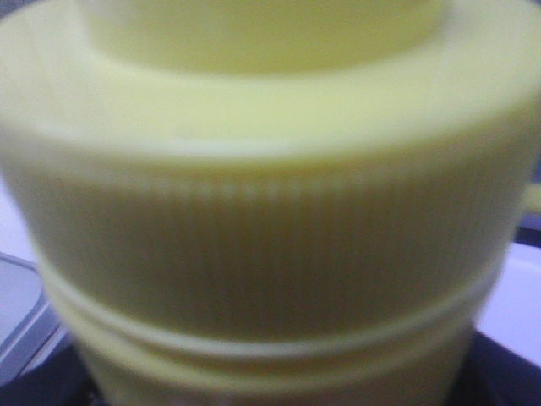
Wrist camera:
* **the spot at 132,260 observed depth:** 7.3 centimeters.
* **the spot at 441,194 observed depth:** 19.0 centimeters.
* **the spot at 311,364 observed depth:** 6.6 centimeters.
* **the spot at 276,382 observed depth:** 6.7 centimeters.
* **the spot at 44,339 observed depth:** 19.1 centimeters.
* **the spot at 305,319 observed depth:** 7.3 centimeters.
